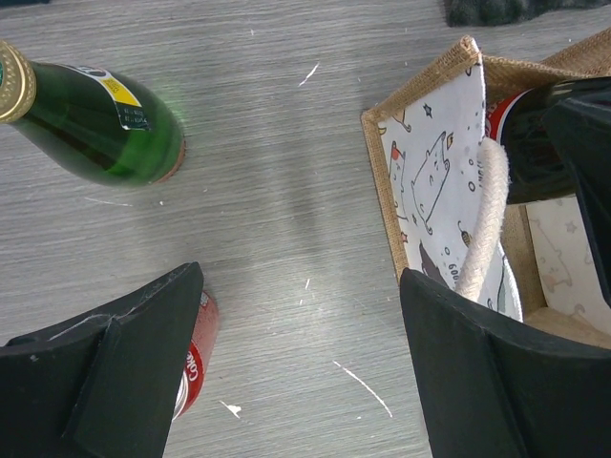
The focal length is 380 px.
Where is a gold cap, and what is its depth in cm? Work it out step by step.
Location: (17, 80)
Endpoints: (18, 52), (18, 118)
Span in the image = 118 − 52 = 66 px
Actual span ≈ 2.2 cm
Depth = focal length × actual span ÷ span in the image = 380 × 2.2 ÷ 66 = 12.7 cm
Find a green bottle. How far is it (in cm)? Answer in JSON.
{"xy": [98, 123], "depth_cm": 16.9}
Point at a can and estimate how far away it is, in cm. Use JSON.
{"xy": [206, 322], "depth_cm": 26.7}
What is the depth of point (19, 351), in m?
0.061
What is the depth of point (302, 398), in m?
0.331
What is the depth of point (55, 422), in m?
0.065
